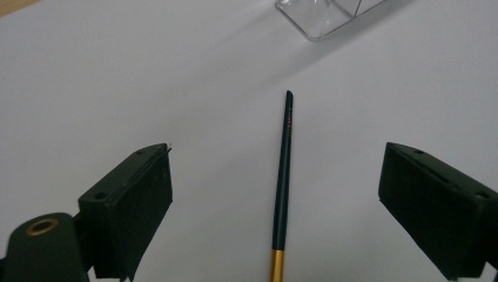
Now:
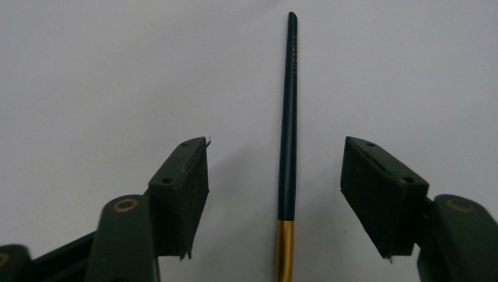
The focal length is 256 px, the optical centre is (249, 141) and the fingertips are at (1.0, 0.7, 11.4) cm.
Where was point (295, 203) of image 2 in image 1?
[286, 233]
